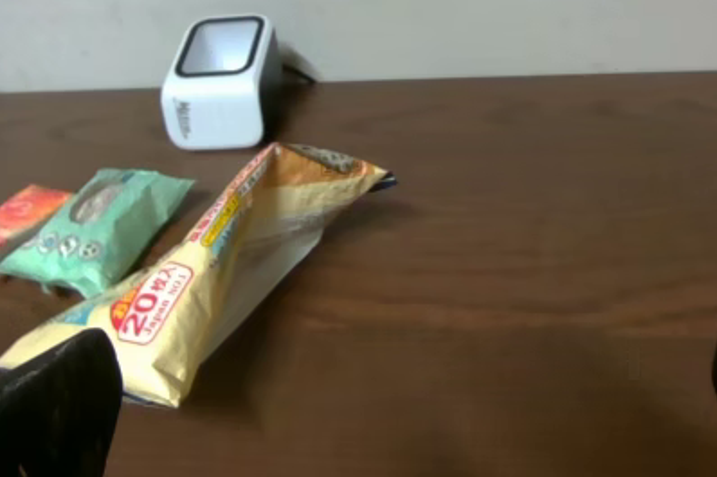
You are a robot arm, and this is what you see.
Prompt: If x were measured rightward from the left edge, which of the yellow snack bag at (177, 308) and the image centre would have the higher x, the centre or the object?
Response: the centre

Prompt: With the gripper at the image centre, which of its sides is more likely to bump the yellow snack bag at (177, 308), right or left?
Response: left

